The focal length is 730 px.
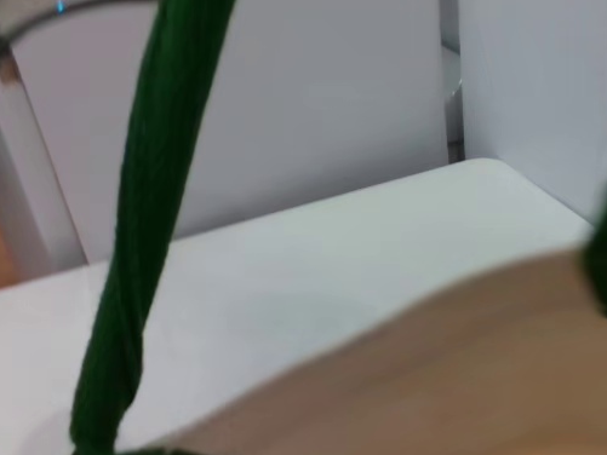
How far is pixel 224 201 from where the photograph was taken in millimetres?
696

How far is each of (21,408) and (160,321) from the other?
114mm

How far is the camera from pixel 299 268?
60.4 cm

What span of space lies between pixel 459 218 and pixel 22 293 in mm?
381

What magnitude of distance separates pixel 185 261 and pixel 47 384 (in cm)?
15.7

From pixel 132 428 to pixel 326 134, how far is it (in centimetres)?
34.5

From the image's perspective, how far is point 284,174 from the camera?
2.325 feet

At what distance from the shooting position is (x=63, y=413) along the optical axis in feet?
1.65

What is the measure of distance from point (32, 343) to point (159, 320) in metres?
0.10

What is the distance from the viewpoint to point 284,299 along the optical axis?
1.867ft

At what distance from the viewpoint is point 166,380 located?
20.18 inches

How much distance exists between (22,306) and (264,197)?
23.4 centimetres

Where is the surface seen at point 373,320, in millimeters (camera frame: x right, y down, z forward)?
(51, 67, 529)

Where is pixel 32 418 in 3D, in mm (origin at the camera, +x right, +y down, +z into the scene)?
(-182, 129, 504)

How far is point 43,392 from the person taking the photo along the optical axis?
1.722 feet

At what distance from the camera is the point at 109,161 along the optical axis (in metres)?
0.65

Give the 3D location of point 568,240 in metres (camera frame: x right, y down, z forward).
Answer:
(0.209, 0.010, 0.574)

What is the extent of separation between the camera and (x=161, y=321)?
0.57m
